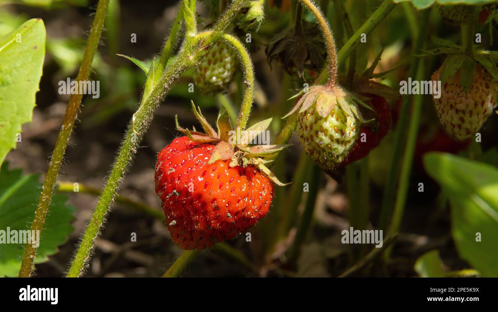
How far does the thick fuzzy stalk at (246, 79) sit from the dried sepal at (265, 149)?
(A) 3.6 centimetres
(B) 7.7 centimetres
(C) 1.7 centimetres

C

How long do you think the green calyx at (234, 142) is?
(A) 12.6 centimetres
(B) 3.1 centimetres
(C) 6.2 centimetres
(D) 25.6 centimetres

B

In this image, is the partially red strawberry at (213, 183) narrower than 5 centimetres?
(A) Yes
(B) No

A

Say how far the unripe green strawberry at (328, 124) is from the partially red strawberry at (213, 183).
(A) 5.6 centimetres
(B) 2.9 centimetres
(C) 10.7 centimetres
(D) 20.7 centimetres

B

How far should the jaws open to grab the unripe green strawberry at (328, 124)? Give it in cm.

1.4 centimetres.

How wide is the thick fuzzy stalk at (246, 79), so I know how far to open the claw? Give it in cm.

0.2 centimetres.

Distance of the partially red strawberry at (213, 183) from the lens?
(A) 33.9 centimetres
(B) 4.9 centimetres
(C) 9.3 centimetres
(D) 17.7 centimetres

D

